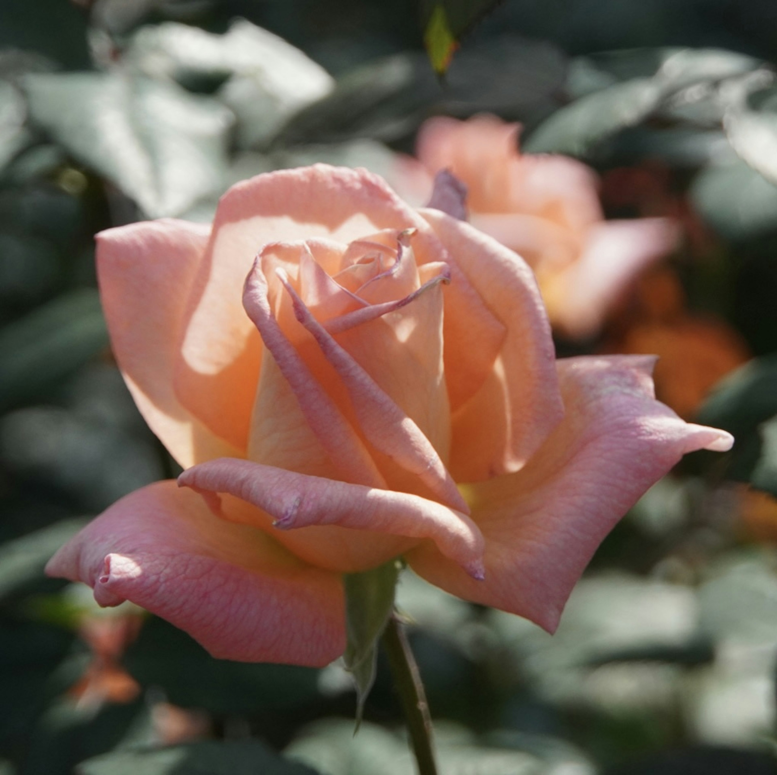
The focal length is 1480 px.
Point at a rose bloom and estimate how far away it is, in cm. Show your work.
Pixel: (355, 417)
Endpoints: (136, 399), (728, 445)
Span in the image = √((728 - 136)² + (445 - 399)²) = 594 px
True span ≈ 8.7 cm
Depth = focal length · true span / span in the image = 1480 · 8.7 / 594 = 21.7 cm
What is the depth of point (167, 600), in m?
0.200
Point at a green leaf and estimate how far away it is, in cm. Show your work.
Pixel: (632, 92)
Endpoints: (523, 144), (751, 57)
Span in the image = √((751 - 523)² + (144 - 57)²) = 244 px
True span ≈ 5.0 cm
Depth = focal length · true span / span in the image = 1480 · 5.0 / 244 = 30.3 cm
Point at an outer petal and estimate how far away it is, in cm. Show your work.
Pixel: (572, 490)
Endpoints: (474, 599), (651, 359)
Span in the image = √((651 - 474)² + (599 - 359)²) = 298 px
True span ≈ 4.3 cm
Depth = focal length · true span / span in the image = 1480 · 4.3 / 298 = 21.4 cm
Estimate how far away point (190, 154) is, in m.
0.294
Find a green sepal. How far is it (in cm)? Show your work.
Pixel: (367, 623)
Endpoints: (357, 729), (377, 567)
Span in the image = √((377 - 357)² + (729 - 567)²) = 163 px
True span ≈ 2.4 cm
Depth = focal length · true span / span in the image = 1480 · 2.4 / 163 = 21.8 cm
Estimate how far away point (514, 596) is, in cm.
21.0
